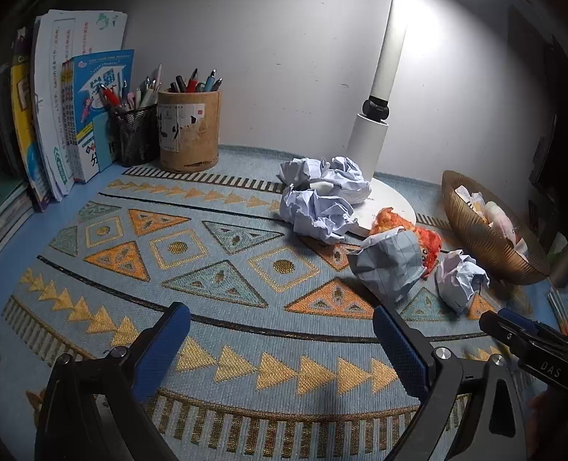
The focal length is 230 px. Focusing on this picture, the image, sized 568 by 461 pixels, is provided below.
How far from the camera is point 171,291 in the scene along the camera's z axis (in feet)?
0.524

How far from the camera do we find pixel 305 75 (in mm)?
290

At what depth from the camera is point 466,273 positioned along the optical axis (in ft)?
0.533

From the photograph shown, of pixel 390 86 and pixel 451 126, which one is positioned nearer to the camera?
pixel 390 86

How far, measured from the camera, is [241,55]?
0.896 feet

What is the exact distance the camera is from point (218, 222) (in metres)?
0.233

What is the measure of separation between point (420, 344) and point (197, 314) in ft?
0.469

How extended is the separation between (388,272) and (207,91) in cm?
30.6

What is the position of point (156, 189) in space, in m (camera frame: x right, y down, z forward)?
(-0.169, -0.056, 0.266)

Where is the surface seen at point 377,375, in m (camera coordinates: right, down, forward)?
(0.068, 0.103, 0.129)

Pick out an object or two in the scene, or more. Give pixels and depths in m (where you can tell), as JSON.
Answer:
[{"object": "small paper ball", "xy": [462, 285], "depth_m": 0.161}, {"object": "brown bowl", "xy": [482, 229]}, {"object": "wooden pen holder", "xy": [189, 133], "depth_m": 0.270}, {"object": "mesh pen cup", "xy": [137, 135]}, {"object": "lined wad", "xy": [388, 267], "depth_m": 0.170}]

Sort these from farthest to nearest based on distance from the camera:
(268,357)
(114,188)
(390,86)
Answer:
1. (114,188)
2. (390,86)
3. (268,357)

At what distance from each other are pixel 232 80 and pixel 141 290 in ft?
1.066

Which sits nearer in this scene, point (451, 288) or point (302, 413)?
point (302, 413)

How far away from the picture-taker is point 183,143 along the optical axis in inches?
10.86

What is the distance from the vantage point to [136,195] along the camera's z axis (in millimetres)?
252

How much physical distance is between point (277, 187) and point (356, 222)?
0.128 m

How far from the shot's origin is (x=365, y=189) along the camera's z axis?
0.245m
